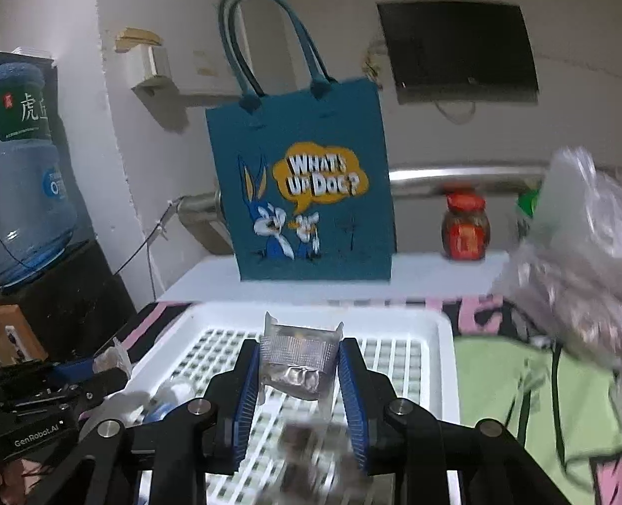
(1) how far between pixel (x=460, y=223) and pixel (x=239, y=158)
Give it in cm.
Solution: 35.7 cm
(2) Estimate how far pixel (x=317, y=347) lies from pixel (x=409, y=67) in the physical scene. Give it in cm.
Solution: 152.6 cm
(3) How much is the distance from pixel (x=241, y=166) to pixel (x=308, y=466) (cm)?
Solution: 41.4 cm
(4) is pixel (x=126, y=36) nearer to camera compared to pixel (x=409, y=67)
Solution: yes
